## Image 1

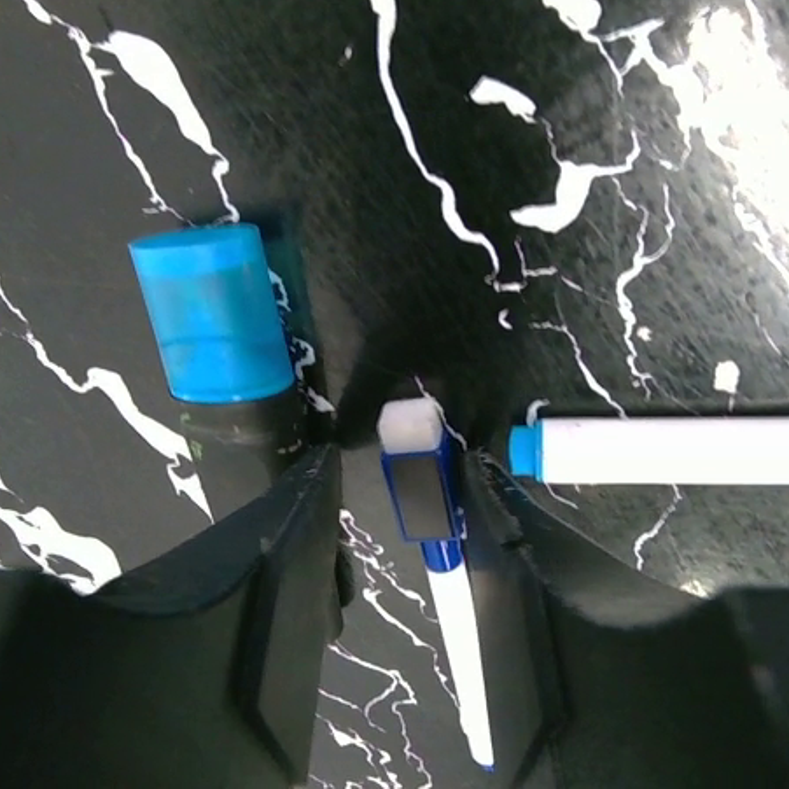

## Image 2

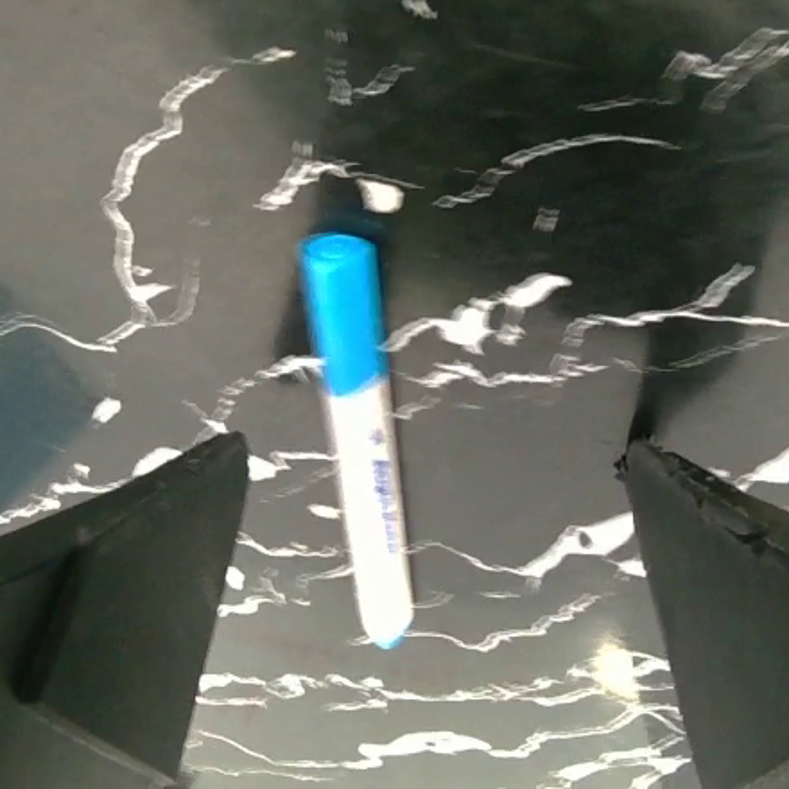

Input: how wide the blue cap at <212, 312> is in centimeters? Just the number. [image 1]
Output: 2.6
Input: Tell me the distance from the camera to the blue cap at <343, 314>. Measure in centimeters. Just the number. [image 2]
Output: 13.3
